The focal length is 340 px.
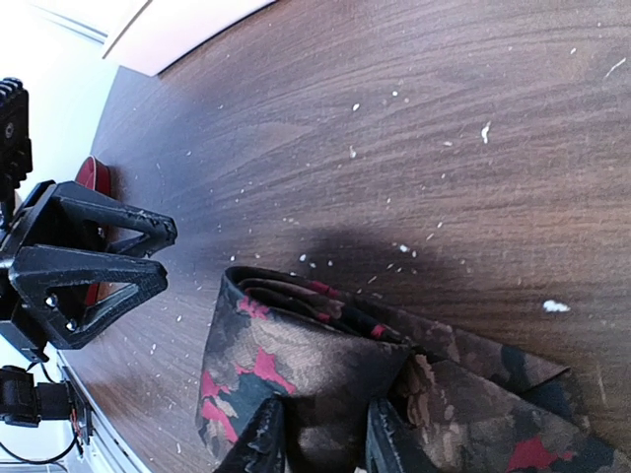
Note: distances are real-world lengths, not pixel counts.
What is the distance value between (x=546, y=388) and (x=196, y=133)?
28.0cm

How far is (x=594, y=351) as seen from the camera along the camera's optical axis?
78mm

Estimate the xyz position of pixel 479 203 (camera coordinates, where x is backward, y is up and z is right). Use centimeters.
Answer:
(-11.3, 1.1, 5.8)

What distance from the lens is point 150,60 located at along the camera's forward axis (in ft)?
1.069

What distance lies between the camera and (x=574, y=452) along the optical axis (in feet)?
0.213

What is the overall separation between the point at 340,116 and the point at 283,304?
0.326 feet

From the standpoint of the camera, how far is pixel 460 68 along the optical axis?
0.125 metres

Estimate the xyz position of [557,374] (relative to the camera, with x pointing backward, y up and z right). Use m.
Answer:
(-0.083, -0.046, 0.077)

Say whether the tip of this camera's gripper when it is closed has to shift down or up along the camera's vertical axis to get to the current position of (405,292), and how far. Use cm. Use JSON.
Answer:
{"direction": "up", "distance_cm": 3.2}

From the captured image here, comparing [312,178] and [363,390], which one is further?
[312,178]

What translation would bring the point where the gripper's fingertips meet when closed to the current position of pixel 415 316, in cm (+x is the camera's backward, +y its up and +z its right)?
(-2.7, 2.4, 3.4)

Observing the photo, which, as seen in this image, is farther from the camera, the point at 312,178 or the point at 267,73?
the point at 267,73

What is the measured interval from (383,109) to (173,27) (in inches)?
9.84

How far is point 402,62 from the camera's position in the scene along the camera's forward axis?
0.473ft

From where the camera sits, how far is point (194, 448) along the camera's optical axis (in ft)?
0.618

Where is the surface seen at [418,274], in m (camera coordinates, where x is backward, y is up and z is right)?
(-0.123, -0.015, 0.037)

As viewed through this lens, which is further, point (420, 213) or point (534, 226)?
point (420, 213)

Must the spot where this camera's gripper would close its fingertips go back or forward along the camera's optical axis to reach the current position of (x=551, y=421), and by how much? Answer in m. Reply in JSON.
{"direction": "back", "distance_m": 0.019}

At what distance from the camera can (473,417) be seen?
86 mm

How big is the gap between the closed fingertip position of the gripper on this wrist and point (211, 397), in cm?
4.0

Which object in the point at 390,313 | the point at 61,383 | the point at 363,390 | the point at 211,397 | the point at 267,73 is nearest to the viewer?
the point at 363,390

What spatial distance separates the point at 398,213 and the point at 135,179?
0.314m

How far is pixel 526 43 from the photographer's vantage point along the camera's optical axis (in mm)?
106

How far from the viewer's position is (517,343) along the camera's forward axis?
3.74 inches

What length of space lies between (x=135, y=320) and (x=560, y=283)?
314 mm

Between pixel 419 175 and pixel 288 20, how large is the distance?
0.170 m

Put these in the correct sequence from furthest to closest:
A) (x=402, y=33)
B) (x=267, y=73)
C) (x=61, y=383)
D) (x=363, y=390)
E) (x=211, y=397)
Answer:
1. (x=61, y=383)
2. (x=267, y=73)
3. (x=402, y=33)
4. (x=211, y=397)
5. (x=363, y=390)
